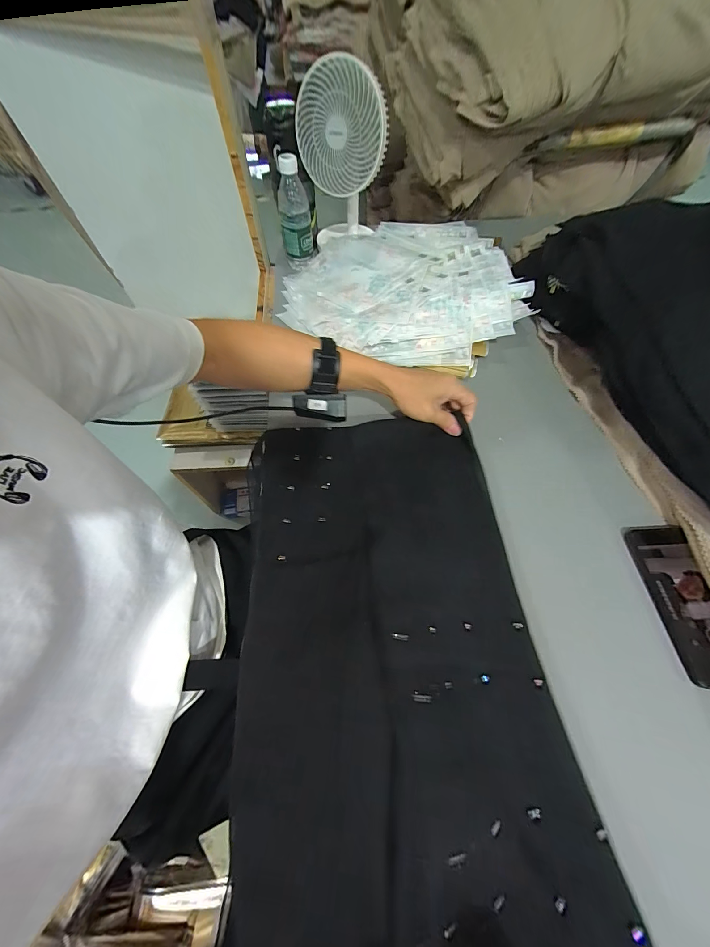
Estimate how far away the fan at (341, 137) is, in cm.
58.0
